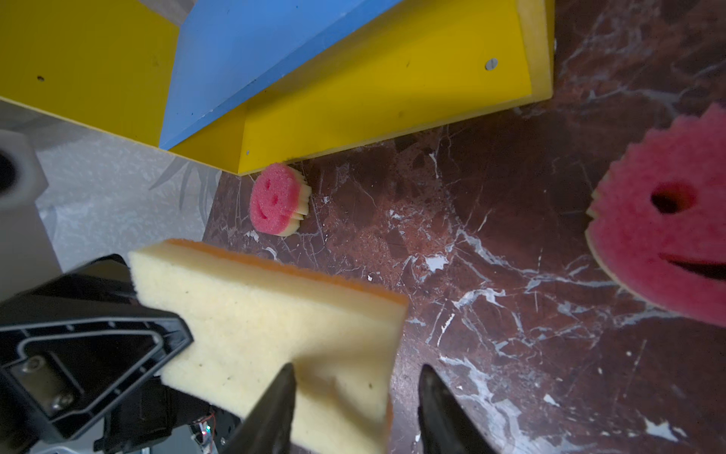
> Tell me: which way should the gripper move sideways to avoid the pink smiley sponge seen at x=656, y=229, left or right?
left
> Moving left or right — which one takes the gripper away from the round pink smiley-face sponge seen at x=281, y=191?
right
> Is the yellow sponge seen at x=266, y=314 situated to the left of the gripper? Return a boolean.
true
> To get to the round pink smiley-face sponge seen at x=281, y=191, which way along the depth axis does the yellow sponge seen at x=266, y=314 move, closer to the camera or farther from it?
farther
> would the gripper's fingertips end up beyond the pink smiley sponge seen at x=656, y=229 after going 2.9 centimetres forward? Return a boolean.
false
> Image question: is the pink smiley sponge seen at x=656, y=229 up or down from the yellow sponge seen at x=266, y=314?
up
